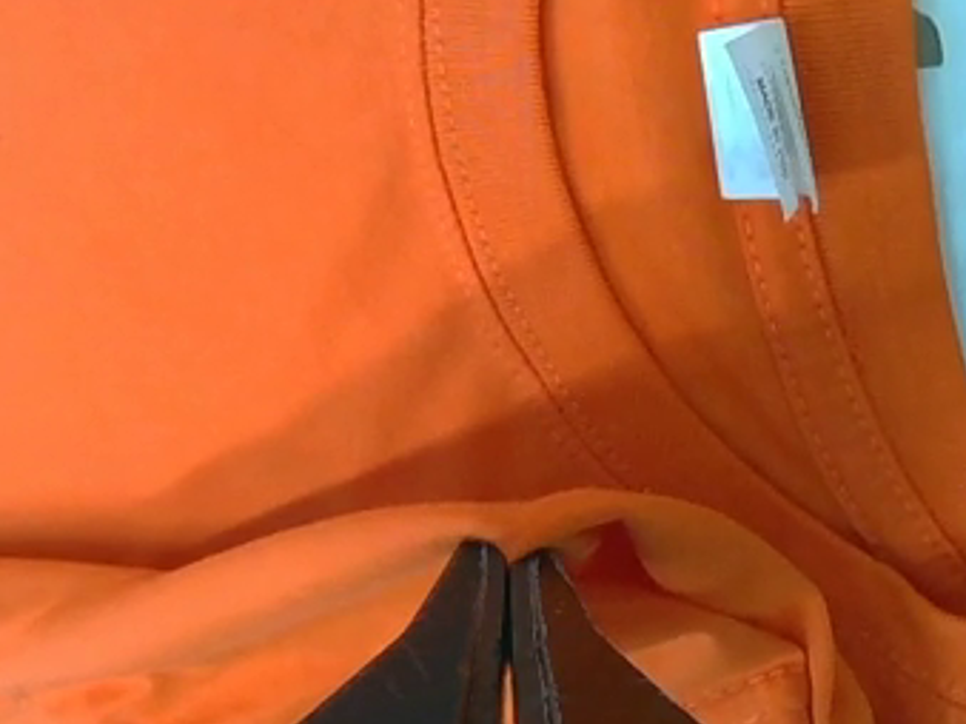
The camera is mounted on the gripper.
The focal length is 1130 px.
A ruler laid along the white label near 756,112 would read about 1.0in.
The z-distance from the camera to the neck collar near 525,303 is 7.8in.
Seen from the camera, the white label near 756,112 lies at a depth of 6.4in.
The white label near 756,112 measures 0.5in across.
